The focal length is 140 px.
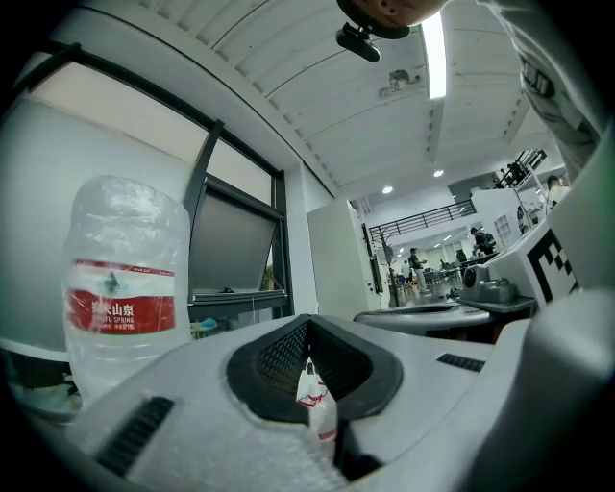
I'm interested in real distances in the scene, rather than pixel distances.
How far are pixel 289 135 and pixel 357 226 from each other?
4.226 feet

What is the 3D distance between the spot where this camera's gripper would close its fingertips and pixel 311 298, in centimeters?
115.2

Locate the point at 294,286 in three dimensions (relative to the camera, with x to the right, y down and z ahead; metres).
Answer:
(-0.121, 0.407, 1.298)

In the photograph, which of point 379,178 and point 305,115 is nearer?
point 305,115

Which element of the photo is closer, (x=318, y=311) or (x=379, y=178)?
(x=318, y=311)

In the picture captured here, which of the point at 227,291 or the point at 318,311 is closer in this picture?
the point at 227,291

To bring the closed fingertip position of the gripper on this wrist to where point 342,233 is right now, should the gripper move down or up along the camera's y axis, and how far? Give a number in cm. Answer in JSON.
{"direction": "up", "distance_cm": 13.4}

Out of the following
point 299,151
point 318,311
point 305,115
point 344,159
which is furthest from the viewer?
point 344,159

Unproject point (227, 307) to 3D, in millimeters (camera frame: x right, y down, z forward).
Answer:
(-497, 404, 786)

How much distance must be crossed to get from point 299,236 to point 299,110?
141.2 cm

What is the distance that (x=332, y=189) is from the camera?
8.229 ft

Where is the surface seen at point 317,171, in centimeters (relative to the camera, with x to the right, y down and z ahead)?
(14.8, -106.9, 203.4)

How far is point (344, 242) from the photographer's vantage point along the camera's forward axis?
1141 mm

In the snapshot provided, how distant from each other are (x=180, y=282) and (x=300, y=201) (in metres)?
1.389

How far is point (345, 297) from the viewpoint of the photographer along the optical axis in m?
1.042

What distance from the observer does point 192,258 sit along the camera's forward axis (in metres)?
0.755

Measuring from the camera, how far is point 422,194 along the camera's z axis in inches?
203.26

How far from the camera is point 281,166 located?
1684 mm

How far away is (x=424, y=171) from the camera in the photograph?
6.702ft

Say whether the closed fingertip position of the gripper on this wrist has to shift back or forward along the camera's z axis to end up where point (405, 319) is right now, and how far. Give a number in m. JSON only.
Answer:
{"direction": "back", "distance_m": 0.026}

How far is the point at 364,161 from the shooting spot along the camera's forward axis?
2.060 meters

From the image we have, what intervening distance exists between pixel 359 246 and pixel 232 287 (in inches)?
40.80

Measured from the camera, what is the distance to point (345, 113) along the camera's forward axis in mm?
1319

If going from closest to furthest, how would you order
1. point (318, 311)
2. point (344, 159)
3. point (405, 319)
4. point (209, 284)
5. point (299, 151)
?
point (405, 319), point (209, 284), point (318, 311), point (299, 151), point (344, 159)

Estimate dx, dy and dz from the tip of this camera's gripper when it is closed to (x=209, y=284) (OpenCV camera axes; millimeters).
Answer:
(-650, 222, 708)

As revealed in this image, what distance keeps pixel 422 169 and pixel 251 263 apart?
9.724 ft

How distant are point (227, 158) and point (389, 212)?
6.720m
